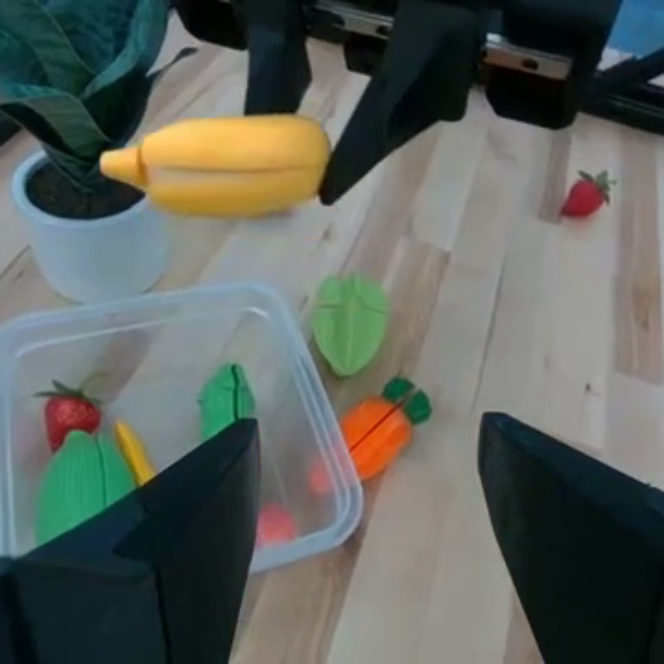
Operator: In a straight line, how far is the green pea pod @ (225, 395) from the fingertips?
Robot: approx. 25.5 cm
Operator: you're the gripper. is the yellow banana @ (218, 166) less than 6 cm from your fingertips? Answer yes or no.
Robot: no
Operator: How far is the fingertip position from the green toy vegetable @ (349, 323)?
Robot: approx. 29.4 cm
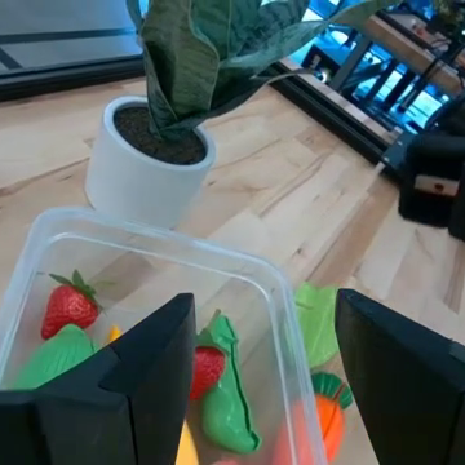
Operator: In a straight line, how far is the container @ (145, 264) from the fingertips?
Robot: approx. 17.8 cm
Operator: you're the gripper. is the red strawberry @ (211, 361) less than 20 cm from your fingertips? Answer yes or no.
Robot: yes
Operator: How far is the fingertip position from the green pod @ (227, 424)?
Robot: approx. 16.3 cm
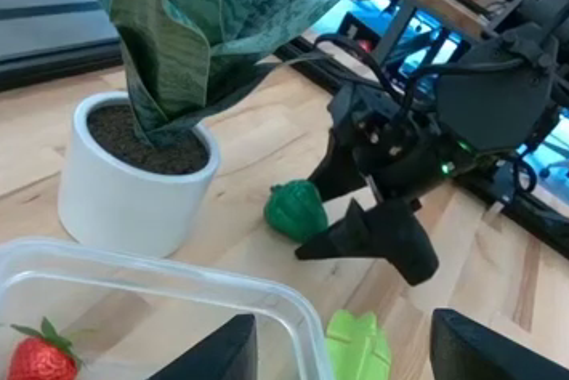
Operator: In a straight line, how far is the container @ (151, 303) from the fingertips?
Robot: approx. 18.7 cm
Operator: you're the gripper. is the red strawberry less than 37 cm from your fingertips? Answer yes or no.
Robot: yes
